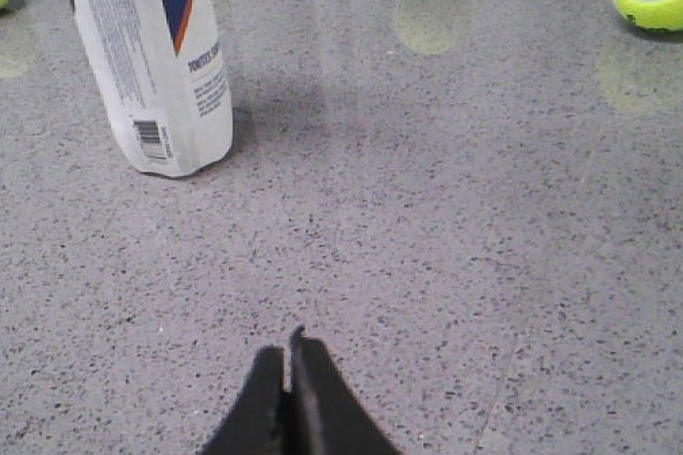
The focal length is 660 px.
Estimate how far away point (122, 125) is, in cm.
37.8
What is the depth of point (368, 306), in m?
0.306
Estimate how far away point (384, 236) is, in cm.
34.0
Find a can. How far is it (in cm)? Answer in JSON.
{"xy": [146, 37], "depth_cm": 33.6}
